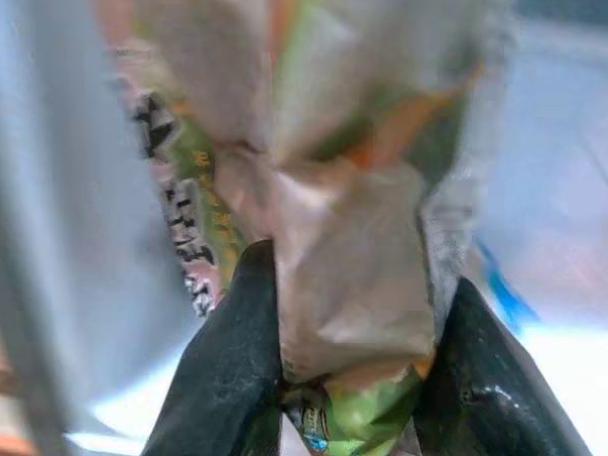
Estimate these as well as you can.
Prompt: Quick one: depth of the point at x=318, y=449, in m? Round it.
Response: That's 0.06m.

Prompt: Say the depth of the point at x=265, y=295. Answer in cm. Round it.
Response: It's roughly 6cm from the lens.

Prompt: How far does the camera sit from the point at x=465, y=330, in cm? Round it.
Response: Estimated at 6cm.

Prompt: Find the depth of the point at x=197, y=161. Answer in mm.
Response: It's about 101mm away.

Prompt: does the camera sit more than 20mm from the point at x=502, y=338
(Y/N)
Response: Y

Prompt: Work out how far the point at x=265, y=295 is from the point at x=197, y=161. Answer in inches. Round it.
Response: Roughly 2in.

